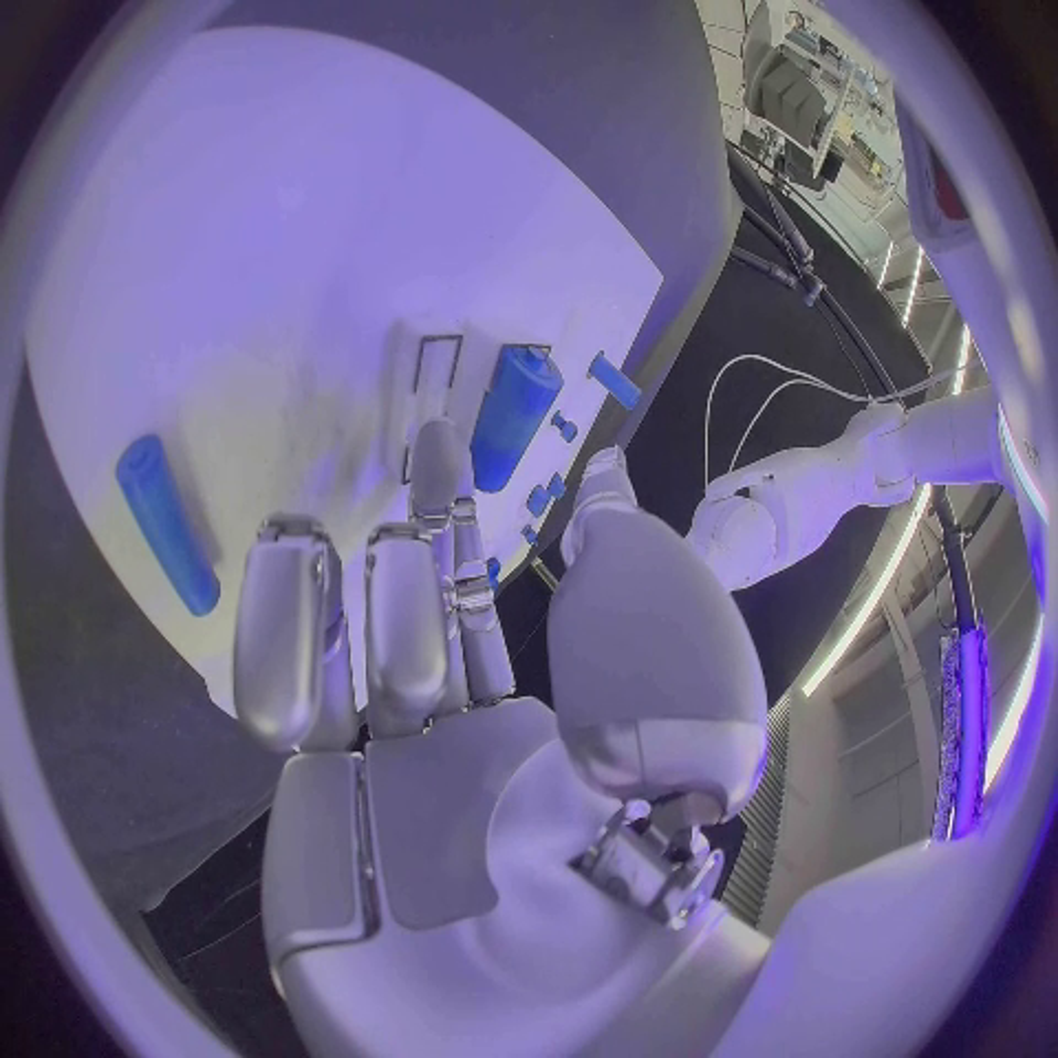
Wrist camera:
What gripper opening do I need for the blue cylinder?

3.0 centimetres.

